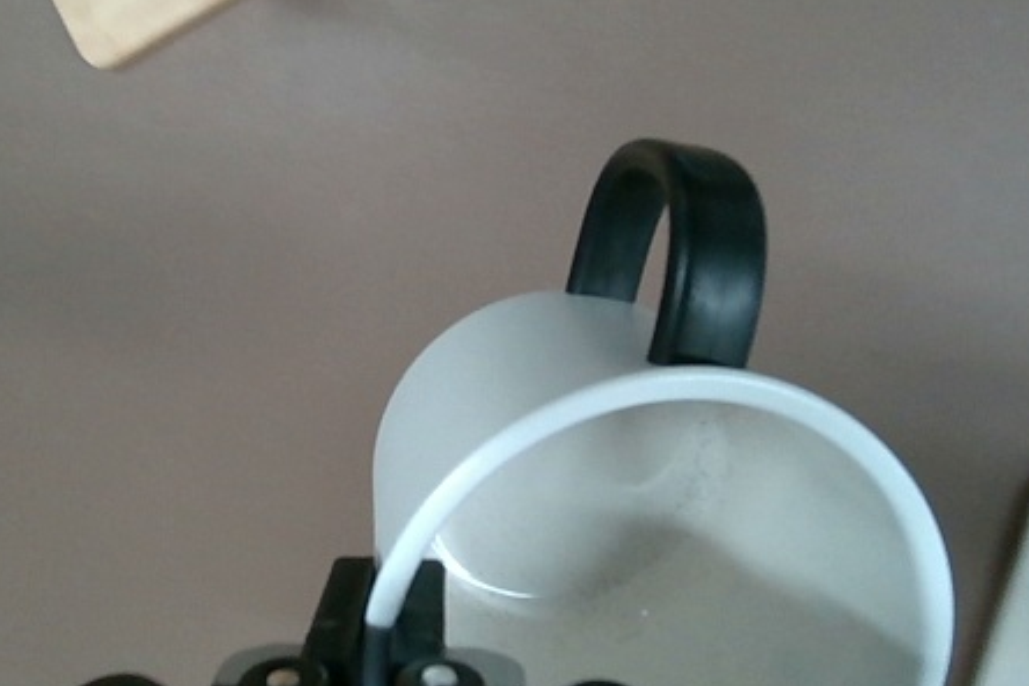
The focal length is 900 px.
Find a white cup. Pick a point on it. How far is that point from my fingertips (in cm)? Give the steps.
Where the fingertips would meet: pixel (384, 641), depth ≈ 16.4 cm
White cup: pixel (689, 534), depth ≈ 21.0 cm
Forward = object depth - fingertip depth = 21.0 - 16.4 = 4.6 cm
Right of the fingertips ≈ 6.9 cm
Down from the fingertips ≈ -0.8 cm
Distance = sqrt(forward^2 + right^2 + down^2) = sqrt(4.6^2 + 6.9^2 + (-0.8)^2) = 8.3 cm
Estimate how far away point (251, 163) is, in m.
0.549
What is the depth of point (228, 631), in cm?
59.9
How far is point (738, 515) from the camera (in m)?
0.199
